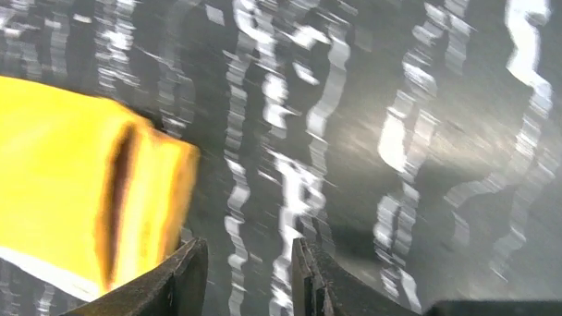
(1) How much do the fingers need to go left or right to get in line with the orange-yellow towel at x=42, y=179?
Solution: left 149 millimetres
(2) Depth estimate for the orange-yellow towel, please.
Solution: approximately 279 millimetres
